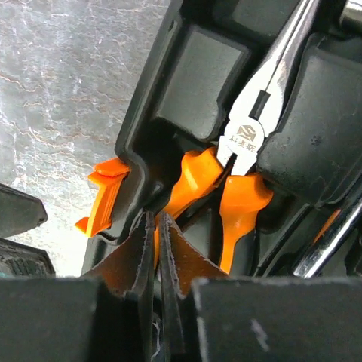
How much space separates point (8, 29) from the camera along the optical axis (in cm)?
20.9

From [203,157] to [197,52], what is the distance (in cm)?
4.1

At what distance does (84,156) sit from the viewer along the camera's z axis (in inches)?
8.05

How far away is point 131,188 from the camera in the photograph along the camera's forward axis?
0.143 meters

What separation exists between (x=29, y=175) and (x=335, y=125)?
8.17 inches

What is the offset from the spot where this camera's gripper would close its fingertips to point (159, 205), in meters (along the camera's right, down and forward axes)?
(0.001, -0.006, 0.000)

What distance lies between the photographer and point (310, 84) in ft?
0.357

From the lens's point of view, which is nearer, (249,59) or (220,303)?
(220,303)

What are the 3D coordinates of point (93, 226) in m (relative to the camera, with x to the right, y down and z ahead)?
(-0.039, 0.020, 0.144)

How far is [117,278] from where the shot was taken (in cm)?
7.6

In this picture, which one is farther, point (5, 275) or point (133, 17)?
point (133, 17)

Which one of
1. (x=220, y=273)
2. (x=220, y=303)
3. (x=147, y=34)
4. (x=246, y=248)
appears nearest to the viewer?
(x=220, y=303)

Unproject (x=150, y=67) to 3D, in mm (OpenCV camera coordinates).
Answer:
(-13, -47, 133)

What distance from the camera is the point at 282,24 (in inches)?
4.79

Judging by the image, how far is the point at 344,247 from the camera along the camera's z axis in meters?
0.121

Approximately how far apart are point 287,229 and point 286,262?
1.5 centimetres

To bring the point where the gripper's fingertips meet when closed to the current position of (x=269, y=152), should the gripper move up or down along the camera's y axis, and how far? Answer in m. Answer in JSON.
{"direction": "up", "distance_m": 0.028}

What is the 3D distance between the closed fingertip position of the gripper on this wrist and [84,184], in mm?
82

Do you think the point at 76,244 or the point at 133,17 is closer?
the point at 133,17

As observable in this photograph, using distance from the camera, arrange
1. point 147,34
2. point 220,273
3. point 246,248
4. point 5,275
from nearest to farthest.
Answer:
1. point 220,273
2. point 5,275
3. point 246,248
4. point 147,34

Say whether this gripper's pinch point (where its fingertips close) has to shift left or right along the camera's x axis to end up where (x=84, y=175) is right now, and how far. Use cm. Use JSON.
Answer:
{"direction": "left", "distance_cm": 5.3}

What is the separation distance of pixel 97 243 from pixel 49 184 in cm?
8.5

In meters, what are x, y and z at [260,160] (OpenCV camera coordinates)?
(0.029, -0.008, 0.123)

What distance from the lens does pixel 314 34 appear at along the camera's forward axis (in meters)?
0.108

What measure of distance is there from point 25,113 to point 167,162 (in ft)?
0.437

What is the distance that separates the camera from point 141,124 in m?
0.138

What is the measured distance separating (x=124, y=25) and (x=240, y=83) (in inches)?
3.19
